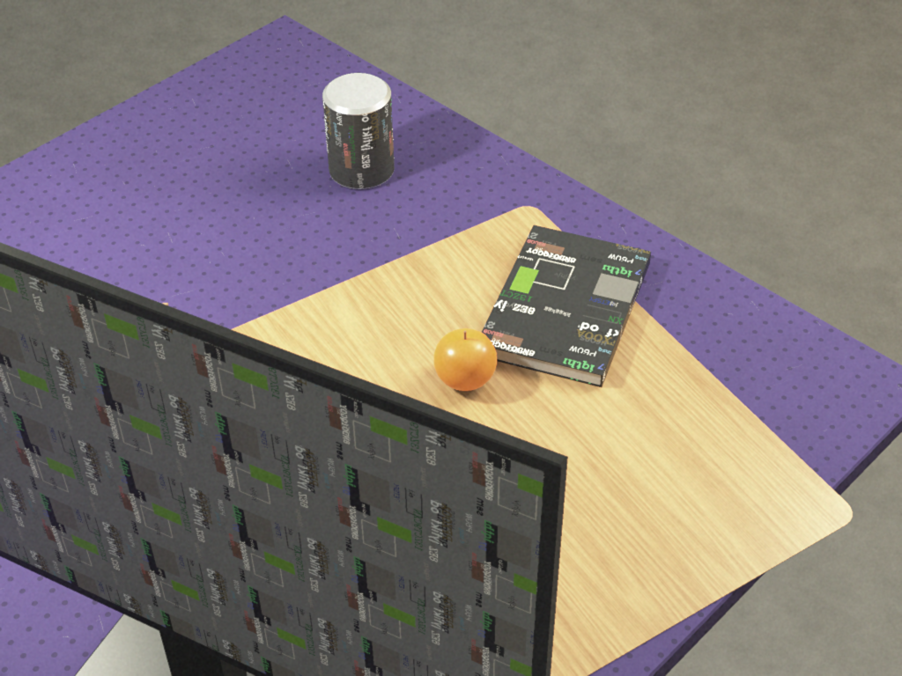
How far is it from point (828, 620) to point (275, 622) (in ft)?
4.952

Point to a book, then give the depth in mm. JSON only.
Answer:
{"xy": [566, 304], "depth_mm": 1433}

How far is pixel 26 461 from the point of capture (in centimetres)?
96.9

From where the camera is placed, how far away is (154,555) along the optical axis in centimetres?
97.2

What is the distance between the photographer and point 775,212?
2.956 metres

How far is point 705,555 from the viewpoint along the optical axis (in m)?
1.237

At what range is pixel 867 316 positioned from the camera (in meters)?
2.739

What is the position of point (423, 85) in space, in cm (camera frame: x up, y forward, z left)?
(58.0, 327.9, 6.4)

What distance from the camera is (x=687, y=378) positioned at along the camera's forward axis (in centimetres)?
138.5

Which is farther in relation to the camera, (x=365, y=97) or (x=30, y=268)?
(x=365, y=97)

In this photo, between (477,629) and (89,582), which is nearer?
(477,629)

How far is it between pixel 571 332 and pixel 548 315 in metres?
0.032

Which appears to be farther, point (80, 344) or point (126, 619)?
point (126, 619)

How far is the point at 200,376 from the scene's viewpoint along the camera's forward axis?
0.797 m

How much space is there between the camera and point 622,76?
3.301 meters

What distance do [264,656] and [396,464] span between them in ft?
0.970

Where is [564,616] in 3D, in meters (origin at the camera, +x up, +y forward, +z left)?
(-0.234, 1.195, -0.095)

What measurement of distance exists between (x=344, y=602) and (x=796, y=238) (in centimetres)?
218.3
